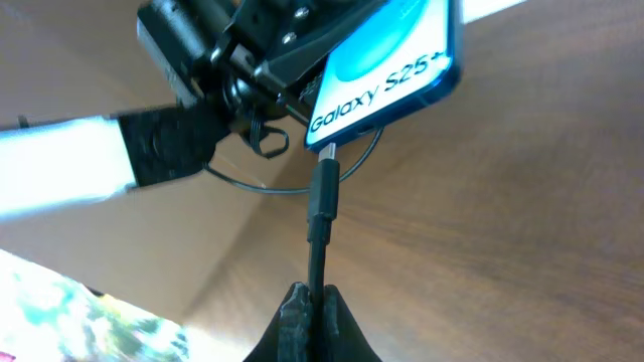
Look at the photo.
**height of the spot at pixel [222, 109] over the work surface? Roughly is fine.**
0.26m

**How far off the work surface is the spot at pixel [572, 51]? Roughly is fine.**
0.00m

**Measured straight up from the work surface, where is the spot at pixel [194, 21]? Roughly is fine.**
0.32m

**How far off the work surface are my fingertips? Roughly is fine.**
0.23m

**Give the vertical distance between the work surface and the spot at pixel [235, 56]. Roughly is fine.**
0.28m

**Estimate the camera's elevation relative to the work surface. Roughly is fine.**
0.28m

